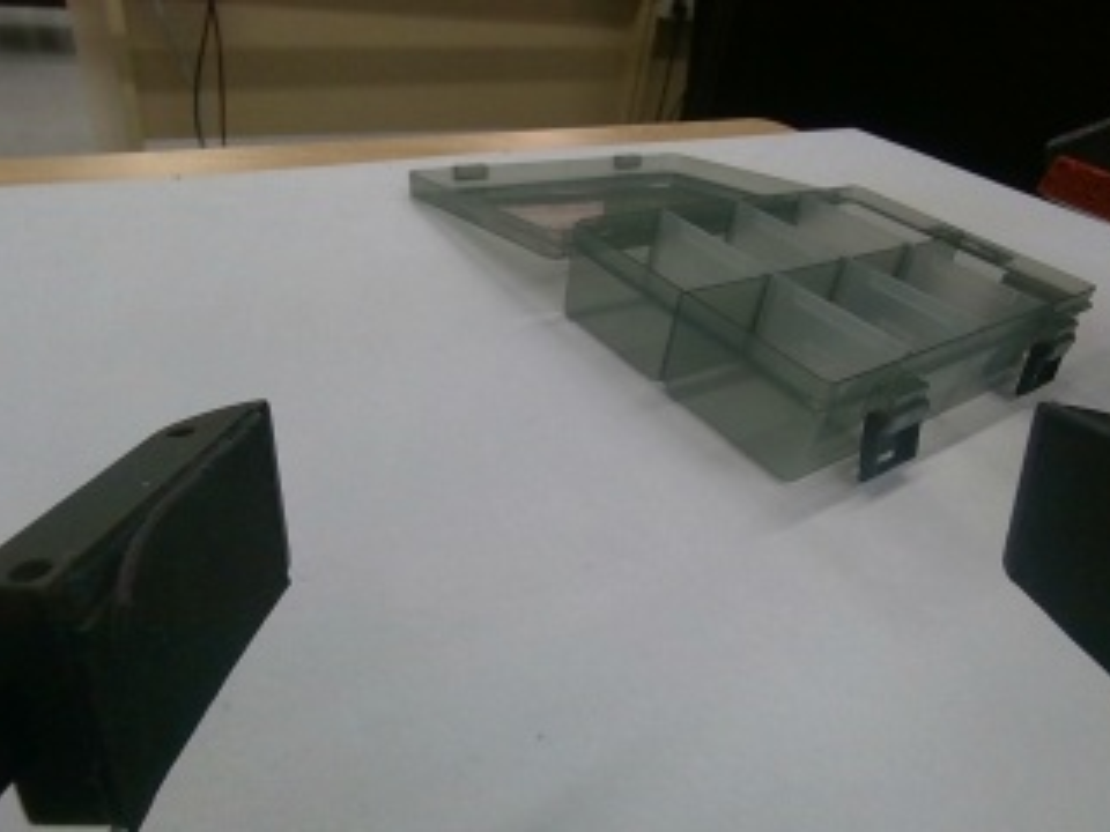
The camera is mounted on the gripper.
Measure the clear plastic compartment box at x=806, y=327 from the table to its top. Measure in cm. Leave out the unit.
4.2
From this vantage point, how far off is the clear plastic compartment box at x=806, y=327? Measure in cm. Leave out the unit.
27.7
